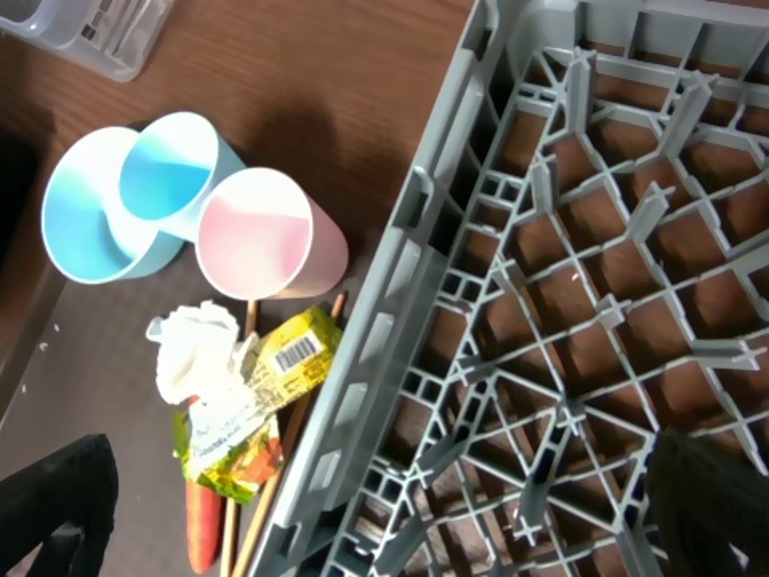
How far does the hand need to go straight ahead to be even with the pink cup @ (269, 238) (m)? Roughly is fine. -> About 0.24 m
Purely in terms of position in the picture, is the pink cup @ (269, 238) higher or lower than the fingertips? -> Higher
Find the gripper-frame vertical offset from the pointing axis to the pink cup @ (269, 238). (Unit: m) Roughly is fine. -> 0.04 m down
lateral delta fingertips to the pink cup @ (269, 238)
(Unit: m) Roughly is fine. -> 0.07 m to the left
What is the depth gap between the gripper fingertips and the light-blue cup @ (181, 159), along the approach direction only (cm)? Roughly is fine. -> About 28 cm
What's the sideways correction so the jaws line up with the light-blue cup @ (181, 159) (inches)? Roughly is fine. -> 5 in to the left
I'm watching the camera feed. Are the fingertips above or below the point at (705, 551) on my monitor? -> Above
